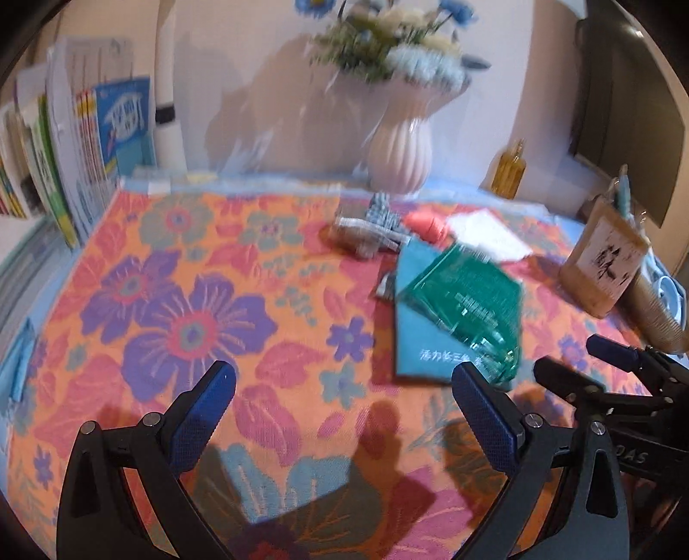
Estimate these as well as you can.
1. Could you estimate how much farther pixel column 516, row 259 is from the camera than pixel column 363, row 514?
[a] 332 millimetres
[b] 237 millimetres
[c] 169 millimetres
c
2. Pick the farther one: pixel column 333, row 478 or pixel column 190, row 191.
[a] pixel column 333, row 478
[b] pixel column 190, row 191
b
3. what is distance between pixel column 510, row 98 and pixel column 190, row 191
[a] 920 millimetres
[b] 573 millimetres
b
4. Pixel column 236, row 438 is how far from pixel column 330, row 380?
[a] 65 millimetres
[b] 133 millimetres
a
5. How far away from the viewer does pixel column 236, row 438 sit?
[a] 54 millimetres
[b] 508 millimetres
[c] 114 millimetres
[d] 241 millimetres
c
